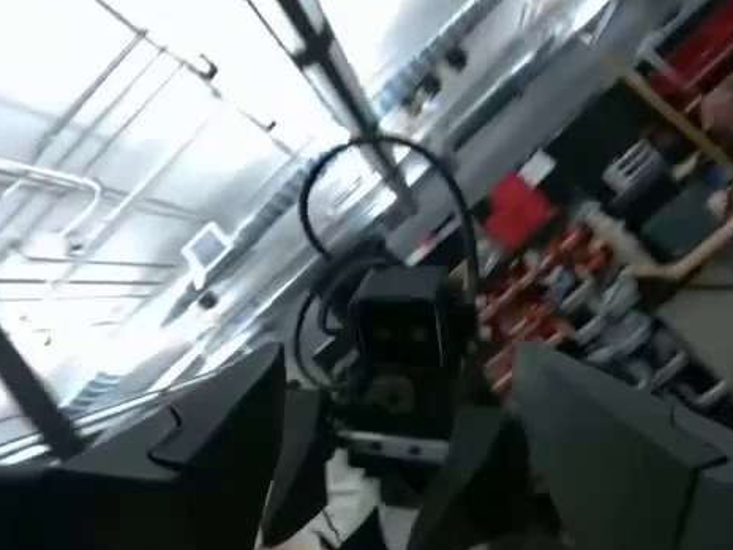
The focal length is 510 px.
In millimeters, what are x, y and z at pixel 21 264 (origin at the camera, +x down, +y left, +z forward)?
(-59, 1979, 2830)

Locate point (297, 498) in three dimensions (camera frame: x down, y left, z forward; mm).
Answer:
(92, 29, 209)

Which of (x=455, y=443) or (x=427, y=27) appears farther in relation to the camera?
(x=427, y=27)

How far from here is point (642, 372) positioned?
6.550 feet

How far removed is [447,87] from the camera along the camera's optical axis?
4.46 meters

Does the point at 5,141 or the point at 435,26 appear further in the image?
the point at 435,26

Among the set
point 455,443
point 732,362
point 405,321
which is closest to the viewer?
point 455,443

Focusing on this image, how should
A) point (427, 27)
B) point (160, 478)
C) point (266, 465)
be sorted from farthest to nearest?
point (427, 27), point (266, 465), point (160, 478)

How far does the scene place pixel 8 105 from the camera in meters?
2.12

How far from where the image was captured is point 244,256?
4.32m

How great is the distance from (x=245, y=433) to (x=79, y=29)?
262.0 cm

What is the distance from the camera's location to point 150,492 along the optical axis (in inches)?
1.95

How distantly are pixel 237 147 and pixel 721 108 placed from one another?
2.92m

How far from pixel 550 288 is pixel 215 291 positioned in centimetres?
316.9

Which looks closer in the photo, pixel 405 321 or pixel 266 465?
pixel 266 465

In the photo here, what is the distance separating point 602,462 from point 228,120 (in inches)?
139.91

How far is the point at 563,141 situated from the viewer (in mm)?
4302

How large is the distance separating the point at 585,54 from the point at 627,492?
539.5 cm

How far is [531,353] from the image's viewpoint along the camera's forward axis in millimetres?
99

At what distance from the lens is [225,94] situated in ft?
10.30

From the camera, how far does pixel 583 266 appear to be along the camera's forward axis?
2.06 m

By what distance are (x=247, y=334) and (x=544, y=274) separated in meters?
3.53

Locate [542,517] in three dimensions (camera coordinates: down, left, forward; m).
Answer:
(0.109, -0.079, 0.230)
